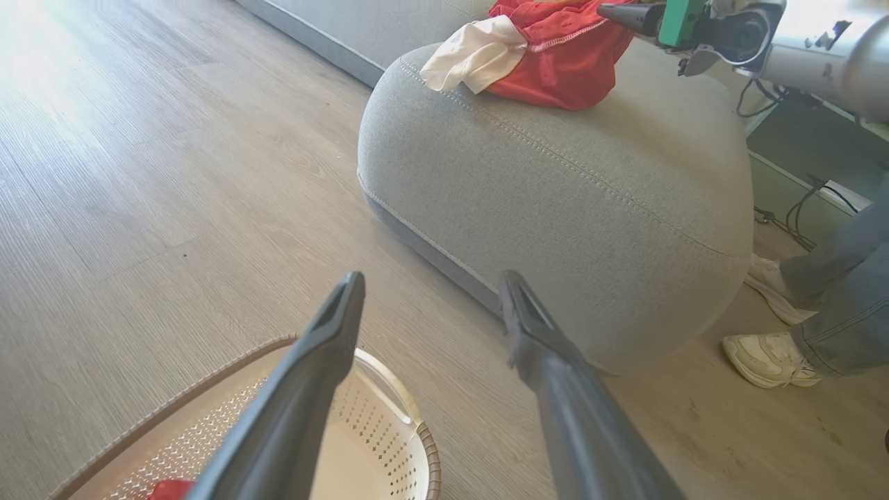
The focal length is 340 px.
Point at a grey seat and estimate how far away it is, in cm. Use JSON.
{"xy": [555, 194], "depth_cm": 41.3}
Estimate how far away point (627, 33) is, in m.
0.380
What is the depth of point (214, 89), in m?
0.891
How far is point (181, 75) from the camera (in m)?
0.896
